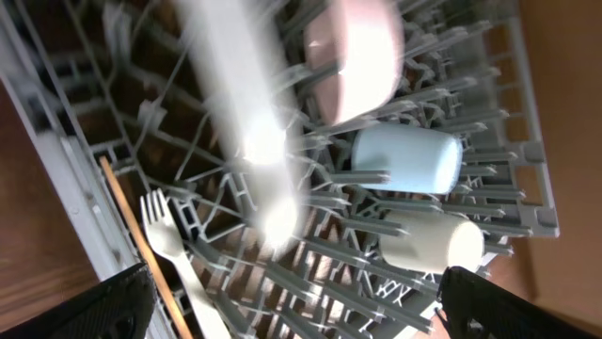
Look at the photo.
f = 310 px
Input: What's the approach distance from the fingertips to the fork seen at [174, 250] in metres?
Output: about 0.119 metres
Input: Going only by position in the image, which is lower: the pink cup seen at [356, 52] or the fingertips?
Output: the fingertips
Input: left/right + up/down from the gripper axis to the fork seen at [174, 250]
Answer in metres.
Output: 0.098 metres left, then 0.087 metres down
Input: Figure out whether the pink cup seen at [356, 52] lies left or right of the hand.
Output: right
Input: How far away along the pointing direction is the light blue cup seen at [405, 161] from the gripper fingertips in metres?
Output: about 0.191 metres
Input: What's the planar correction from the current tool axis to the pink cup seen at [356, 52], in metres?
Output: 0.039 metres right, then 0.057 metres up
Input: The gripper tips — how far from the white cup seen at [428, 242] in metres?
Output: about 0.251 metres
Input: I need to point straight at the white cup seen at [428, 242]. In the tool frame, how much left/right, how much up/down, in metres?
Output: 0.129 metres right, then 0.123 metres down
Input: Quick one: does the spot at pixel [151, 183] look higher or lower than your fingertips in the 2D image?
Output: higher
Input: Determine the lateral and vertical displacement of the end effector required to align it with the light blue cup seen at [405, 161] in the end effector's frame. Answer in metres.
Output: 0.099 metres right, then 0.041 metres down
